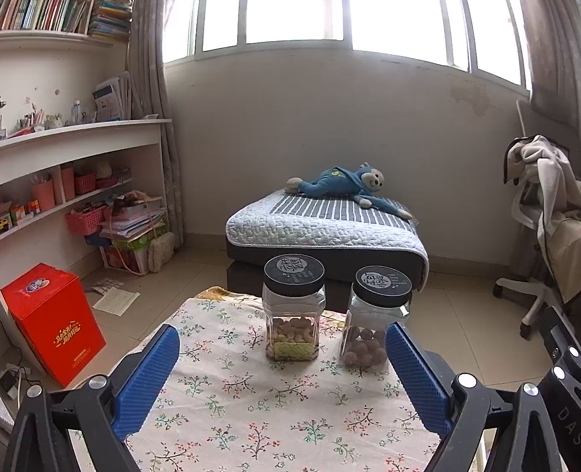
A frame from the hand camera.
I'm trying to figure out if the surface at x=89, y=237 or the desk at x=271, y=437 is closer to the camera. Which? It's the desk at x=271, y=437.
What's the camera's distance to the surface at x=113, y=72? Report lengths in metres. I'd estimate 0.994 metres.
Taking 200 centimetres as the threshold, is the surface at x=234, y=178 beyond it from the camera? No
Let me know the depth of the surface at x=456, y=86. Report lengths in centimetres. Looks like 89.6 centimetres.
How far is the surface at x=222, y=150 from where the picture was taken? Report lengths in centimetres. About 121.7 centimetres.
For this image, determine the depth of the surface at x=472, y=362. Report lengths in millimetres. That's 649 millimetres.
